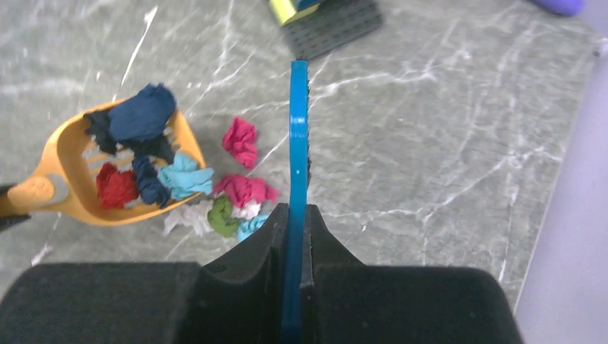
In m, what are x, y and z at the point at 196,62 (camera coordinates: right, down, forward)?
(-0.135, -0.129, 0.372)

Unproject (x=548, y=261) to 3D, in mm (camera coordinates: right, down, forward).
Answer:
(351, 135, 453)

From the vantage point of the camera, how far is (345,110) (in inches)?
15.99

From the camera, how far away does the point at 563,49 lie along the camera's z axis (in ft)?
1.558

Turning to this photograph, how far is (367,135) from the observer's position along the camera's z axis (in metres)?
0.411

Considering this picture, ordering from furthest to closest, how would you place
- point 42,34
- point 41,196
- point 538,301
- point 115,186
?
1. point 538,301
2. point 42,34
3. point 115,186
4. point 41,196

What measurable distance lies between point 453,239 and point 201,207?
33.9 centimetres

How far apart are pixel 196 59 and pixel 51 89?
161 mm

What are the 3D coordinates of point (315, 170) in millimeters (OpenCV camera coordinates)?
(8, 1, 397)

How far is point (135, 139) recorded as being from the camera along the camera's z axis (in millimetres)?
270

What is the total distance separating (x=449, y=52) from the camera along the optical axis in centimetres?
43.7

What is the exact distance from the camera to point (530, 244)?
45.7 cm

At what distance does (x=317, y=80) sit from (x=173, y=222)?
9.73 inches

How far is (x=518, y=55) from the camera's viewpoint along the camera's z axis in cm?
45.9

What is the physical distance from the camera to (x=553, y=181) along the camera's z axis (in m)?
0.467

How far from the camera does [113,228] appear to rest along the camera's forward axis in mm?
351

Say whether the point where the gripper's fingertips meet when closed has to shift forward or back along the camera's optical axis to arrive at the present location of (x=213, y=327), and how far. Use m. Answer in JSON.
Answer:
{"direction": "back", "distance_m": 0.114}

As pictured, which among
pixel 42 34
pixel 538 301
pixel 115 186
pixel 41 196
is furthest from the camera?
pixel 538 301

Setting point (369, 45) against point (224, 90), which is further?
point (369, 45)

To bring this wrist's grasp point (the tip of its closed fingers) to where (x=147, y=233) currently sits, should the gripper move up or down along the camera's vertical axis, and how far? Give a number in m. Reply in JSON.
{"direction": "down", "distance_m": 0.055}

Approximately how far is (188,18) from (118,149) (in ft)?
0.619

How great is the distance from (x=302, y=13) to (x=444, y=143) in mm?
255

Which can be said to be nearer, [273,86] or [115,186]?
[115,186]

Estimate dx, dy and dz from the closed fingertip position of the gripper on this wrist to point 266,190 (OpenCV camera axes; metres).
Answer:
(-0.045, 0.005, 0.219)

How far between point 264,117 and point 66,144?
0.200 meters

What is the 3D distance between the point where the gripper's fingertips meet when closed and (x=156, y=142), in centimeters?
19.4

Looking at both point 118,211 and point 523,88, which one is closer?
point 118,211
